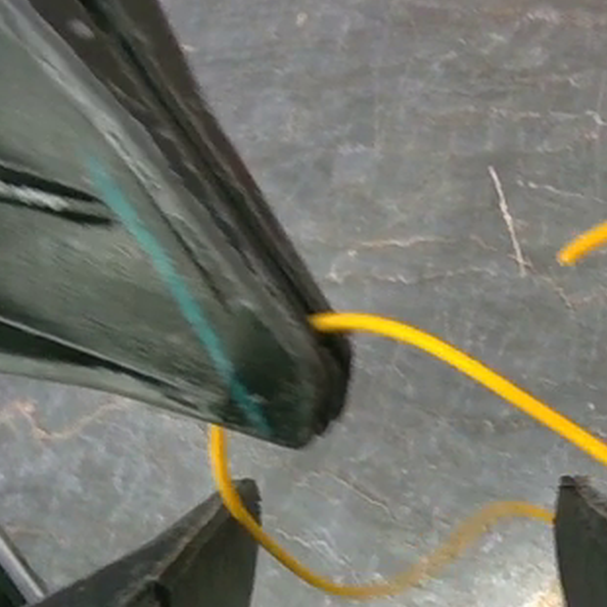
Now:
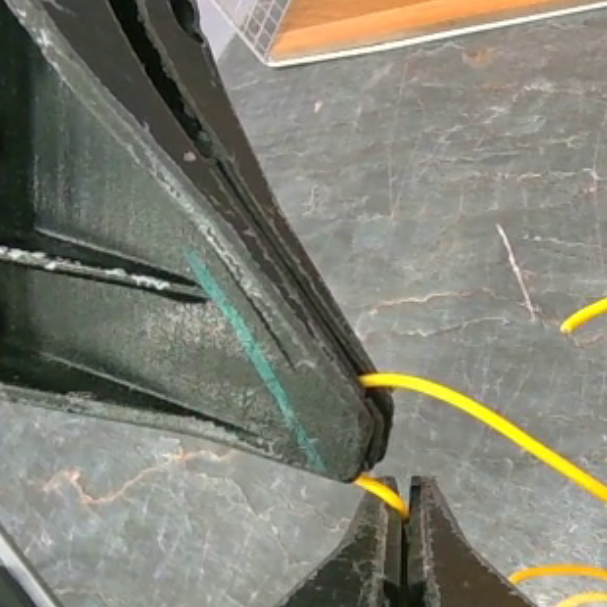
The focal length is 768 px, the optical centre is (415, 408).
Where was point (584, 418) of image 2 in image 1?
[571, 383]
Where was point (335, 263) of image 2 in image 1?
[313, 196]
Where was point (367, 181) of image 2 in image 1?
[351, 107]
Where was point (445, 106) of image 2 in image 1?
[440, 30]
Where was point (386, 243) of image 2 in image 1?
[369, 178]
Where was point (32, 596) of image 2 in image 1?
out of view
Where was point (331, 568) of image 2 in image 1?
on the gripper
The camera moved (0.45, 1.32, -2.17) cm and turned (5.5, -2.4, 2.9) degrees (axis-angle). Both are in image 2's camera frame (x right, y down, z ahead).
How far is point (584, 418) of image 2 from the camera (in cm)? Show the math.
Same point in image 1: (571, 383)
Lens distortion: small
Without the rotation = (571, 383) rotated by (-5.5, 2.4, -2.9) degrees = (605, 448)
Parallax in y = 448 - 418 = 30 px
Pixels from centre = 448 - 408 = 40 px
Depth = (focal length * move down - pixels from centre * move ahead) / parallax = (768 * 1.32 - 40 * (-2.17)) / 30 = (1013.76 - (-86.8)) / 30 = 1100.56 / 30 = 36.7 cm
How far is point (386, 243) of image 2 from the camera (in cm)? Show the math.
Same point in image 1: (369, 178)
Lens distortion: small
Without the rotation = (369, 178) rotated by (-5.5, 2.4, -2.9) degrees = (392, 258)
Parallax in y = 258 - 243 = 15 px
Pixels from centre = 258 - 408 = -150 px
Depth = (focal length * move down - pixels from centre * move ahead) / parallax = (768 * 1.32 - (-150) * (-2.17)) / 15 = (1013.76 - 325.5) / 15 = 688.26 / 15 = 45.9 cm
